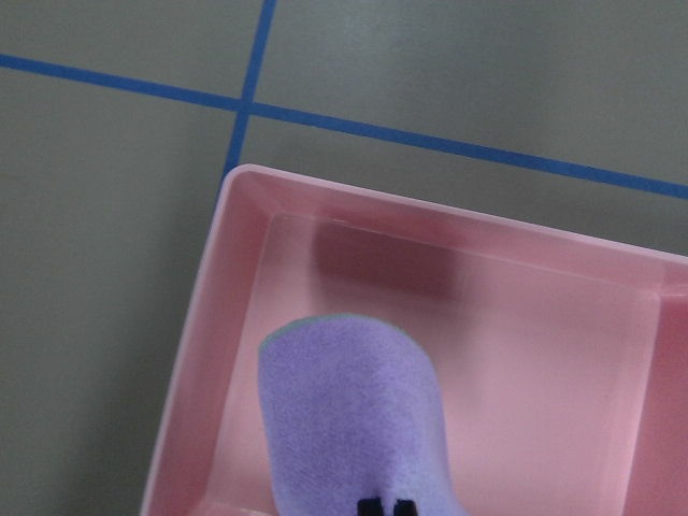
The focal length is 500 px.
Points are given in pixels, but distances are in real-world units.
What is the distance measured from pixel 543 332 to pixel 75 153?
0.39m

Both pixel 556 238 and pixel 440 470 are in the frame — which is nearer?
pixel 440 470

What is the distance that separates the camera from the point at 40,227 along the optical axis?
1.277 feet

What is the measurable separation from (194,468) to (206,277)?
0.14 meters

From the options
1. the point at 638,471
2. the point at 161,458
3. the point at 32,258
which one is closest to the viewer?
the point at 161,458

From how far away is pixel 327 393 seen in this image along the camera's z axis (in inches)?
8.68

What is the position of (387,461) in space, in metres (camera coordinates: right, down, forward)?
(0.017, 0.081, 0.197)

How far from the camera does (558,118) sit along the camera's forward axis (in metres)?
0.39

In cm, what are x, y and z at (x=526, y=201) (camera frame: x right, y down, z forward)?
(14.0, -4.3, 38.5)

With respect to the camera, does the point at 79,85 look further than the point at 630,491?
Yes

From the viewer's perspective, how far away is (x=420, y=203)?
283mm

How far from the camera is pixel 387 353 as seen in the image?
228 millimetres

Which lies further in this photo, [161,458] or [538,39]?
[538,39]

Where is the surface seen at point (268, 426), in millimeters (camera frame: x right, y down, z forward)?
(-36, 78, 229)

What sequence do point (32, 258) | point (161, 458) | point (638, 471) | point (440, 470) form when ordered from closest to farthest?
1. point (440, 470)
2. point (161, 458)
3. point (638, 471)
4. point (32, 258)

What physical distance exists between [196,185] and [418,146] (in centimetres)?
17.7

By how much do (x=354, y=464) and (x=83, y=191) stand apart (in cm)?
31.3

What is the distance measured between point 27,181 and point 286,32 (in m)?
0.24

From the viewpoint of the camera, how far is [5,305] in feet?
1.27

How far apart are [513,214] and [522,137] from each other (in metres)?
0.06

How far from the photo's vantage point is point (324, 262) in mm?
381

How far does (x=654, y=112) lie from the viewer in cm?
38.8

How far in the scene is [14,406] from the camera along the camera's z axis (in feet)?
1.25
